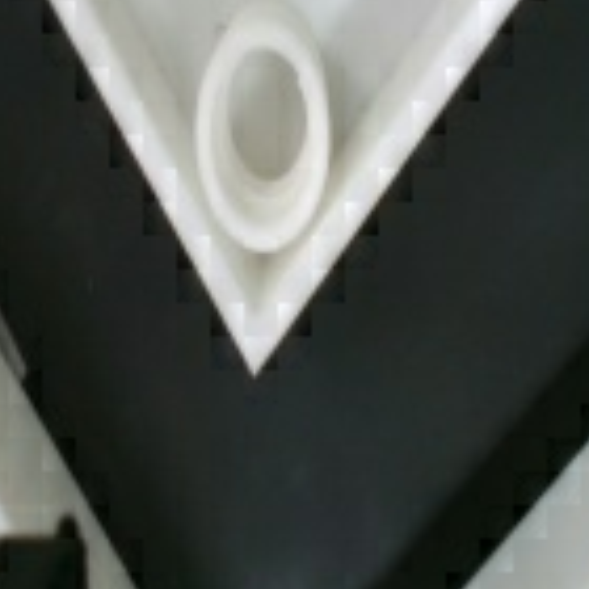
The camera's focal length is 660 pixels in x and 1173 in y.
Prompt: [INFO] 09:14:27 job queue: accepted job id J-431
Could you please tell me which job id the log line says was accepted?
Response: The log line says that job id J-431 was accepted.

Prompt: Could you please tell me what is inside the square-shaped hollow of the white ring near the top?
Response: The ring's hollow is actually rounded rather than square, and only a plain pale surface can be seen inside it.

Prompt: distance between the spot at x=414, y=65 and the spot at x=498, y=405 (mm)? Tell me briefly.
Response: Close to 80mm.

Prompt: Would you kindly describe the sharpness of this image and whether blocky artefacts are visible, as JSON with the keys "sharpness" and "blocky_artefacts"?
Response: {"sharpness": "soft", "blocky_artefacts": true}

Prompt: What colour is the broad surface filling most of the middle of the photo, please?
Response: Very dark grey, nearly black

